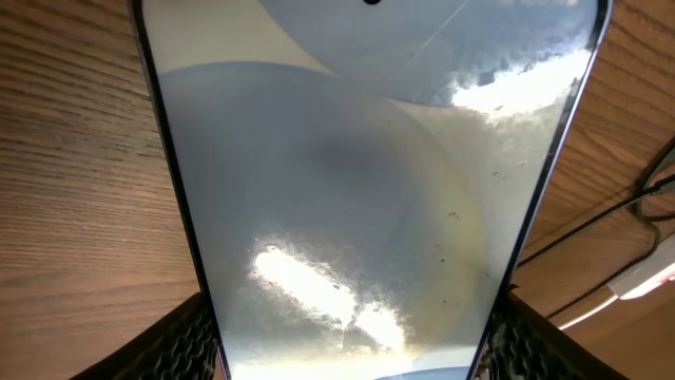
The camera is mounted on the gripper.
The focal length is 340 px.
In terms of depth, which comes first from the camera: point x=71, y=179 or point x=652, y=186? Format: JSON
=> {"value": "point x=71, y=179"}
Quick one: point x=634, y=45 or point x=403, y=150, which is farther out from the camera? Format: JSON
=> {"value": "point x=634, y=45"}
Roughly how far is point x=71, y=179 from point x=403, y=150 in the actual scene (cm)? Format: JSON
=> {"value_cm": 13.9}
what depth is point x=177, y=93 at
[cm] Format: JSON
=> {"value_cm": 6.0}
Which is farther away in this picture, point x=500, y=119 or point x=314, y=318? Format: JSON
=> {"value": "point x=314, y=318"}
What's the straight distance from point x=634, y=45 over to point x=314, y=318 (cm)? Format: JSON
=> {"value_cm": 20.4}
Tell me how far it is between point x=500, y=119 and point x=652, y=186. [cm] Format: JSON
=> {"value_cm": 32.0}
